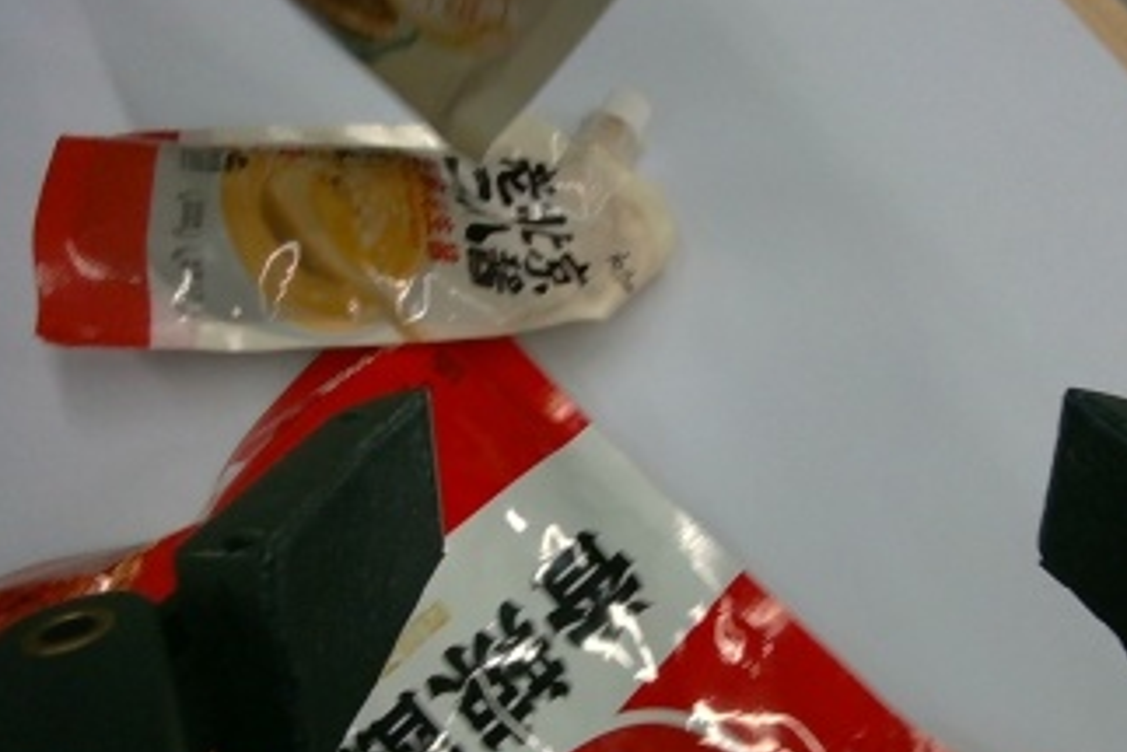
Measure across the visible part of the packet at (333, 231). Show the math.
True span ≈ 16.0 cm
Endpoints: (37, 256), (661, 205)
Span in the image = √((661 - 37)² + (256 - 205)²) = 626 px
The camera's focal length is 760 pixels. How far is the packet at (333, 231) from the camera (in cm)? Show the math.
Depth = focal length · true span / span in the image = 760 · 16.0 / 626 = 19.4 cm
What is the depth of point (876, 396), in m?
0.247
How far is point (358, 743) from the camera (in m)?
0.157
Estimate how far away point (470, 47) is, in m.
0.180
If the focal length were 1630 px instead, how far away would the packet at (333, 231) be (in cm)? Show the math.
Depth = focal length · true span / span in the image = 1630 · 16.0 / 626 = 41.7 cm
